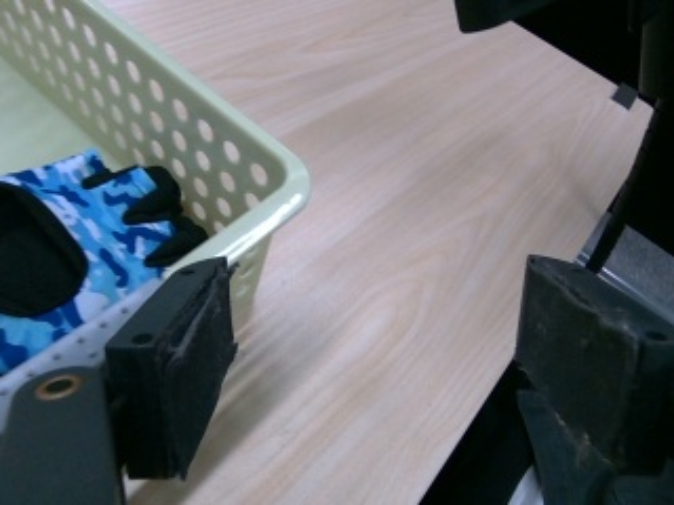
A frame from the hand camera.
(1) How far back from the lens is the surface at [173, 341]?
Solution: Its depth is about 7.2 centimetres.
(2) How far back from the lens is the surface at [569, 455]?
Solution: Its depth is about 29.1 centimetres.
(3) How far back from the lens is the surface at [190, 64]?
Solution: Its depth is about 32.0 centimetres.
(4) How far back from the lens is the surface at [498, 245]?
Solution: Its depth is about 28.5 centimetres.
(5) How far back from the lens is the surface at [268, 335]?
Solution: Its depth is about 21.2 centimetres.
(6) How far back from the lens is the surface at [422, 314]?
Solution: Its depth is about 24.0 centimetres.
